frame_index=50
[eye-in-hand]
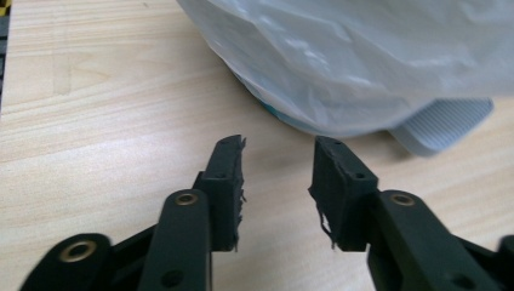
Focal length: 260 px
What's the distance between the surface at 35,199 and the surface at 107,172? 3.4 cm
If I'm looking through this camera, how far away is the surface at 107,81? 16.9 cm
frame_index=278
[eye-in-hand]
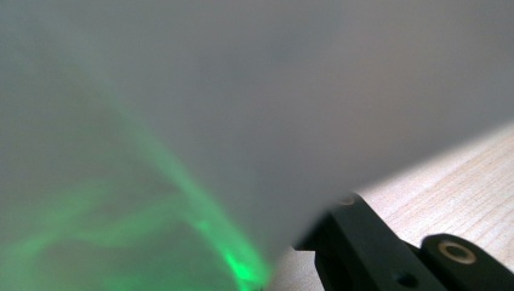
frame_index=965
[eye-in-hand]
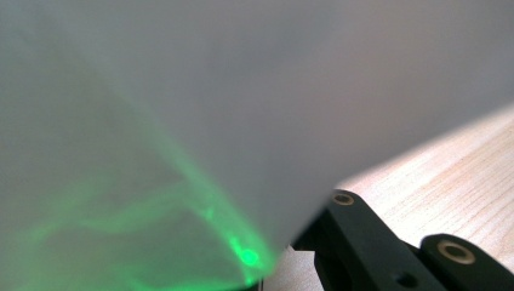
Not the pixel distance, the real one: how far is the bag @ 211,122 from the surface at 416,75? 14.8 cm
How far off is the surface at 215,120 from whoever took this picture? 16.1 cm
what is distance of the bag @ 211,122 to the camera 16.0 cm
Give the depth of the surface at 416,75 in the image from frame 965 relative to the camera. 18.6 cm
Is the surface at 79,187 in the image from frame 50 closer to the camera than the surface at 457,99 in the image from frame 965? Yes
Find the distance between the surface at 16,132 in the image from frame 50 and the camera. 14.5 cm
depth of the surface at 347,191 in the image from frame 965 8.3 cm
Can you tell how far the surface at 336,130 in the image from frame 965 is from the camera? 17.0 cm
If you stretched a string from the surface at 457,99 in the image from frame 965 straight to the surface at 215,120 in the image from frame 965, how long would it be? 17.2 cm
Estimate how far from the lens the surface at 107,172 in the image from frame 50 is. 14.1 cm
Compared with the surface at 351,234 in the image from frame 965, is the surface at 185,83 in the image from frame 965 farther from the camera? Yes
